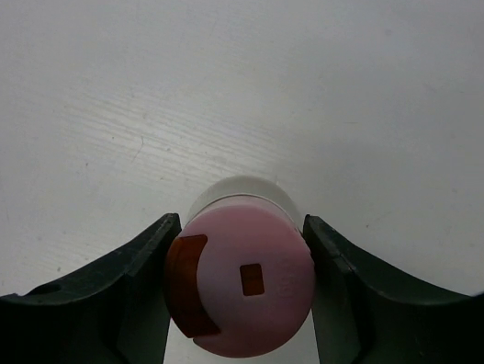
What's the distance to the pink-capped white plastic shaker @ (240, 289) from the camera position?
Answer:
11 cm
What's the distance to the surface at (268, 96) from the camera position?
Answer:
26 cm
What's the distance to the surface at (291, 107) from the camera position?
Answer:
26 cm
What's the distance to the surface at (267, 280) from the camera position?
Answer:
11 cm
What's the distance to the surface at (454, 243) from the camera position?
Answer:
25 cm
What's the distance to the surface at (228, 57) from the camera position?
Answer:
26 cm
